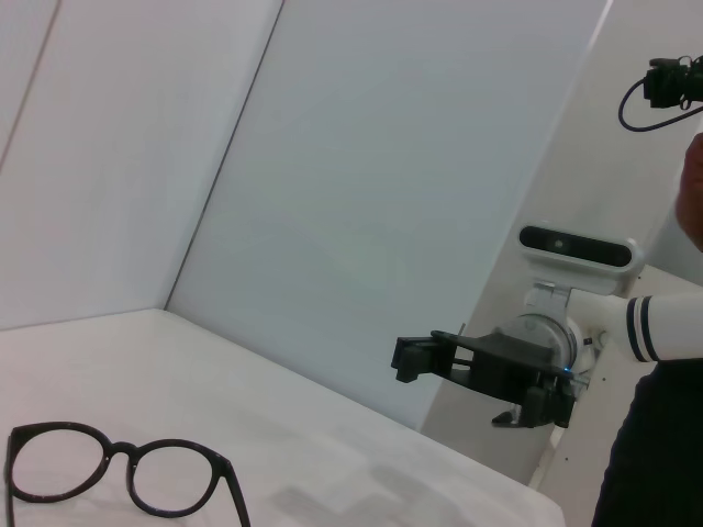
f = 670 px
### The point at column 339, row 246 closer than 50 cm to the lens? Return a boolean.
False

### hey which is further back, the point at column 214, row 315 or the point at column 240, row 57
point at column 214, row 315

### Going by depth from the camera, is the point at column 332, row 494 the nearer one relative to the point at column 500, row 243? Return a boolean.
True

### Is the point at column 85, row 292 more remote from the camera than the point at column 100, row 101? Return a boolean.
True

